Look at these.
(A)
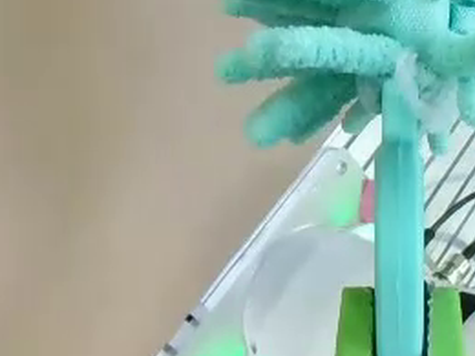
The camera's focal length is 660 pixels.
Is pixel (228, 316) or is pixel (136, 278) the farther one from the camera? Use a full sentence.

For pixel (228, 316) versus pixel (136, 278), the deeper object is pixel (228, 316).

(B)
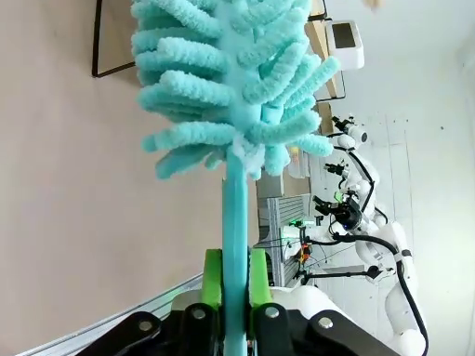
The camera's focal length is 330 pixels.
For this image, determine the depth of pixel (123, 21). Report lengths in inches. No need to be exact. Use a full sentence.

Looking through the camera, pixel (123, 21) is about 23 inches away.

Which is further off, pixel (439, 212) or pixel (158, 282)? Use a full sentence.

Comparing pixel (158, 282) and pixel (439, 212), the more distant object is pixel (439, 212).

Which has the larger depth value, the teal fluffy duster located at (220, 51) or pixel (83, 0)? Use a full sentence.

Ranking the teal fluffy duster located at (220, 51) and pixel (83, 0) by depth, the farther comes out as pixel (83, 0).

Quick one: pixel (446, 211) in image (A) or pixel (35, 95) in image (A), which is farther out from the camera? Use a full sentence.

Ranking pixel (35, 95) in image (A) and pixel (446, 211) in image (A) by depth, the farther comes out as pixel (446, 211) in image (A).

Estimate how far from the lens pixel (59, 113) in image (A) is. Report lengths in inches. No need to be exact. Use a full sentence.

The depth at pixel (59, 113) in image (A) is 13 inches.

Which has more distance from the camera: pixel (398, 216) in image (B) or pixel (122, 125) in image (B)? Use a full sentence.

Between pixel (122, 125) in image (B) and pixel (398, 216) in image (B), the more distant from the lens is pixel (398, 216) in image (B).

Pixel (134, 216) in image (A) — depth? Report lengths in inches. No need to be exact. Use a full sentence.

The camera sees pixel (134, 216) in image (A) at a depth of 14 inches.

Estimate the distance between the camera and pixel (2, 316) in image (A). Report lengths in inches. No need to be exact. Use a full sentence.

The camera is separated from pixel (2, 316) in image (A) by 12 inches.

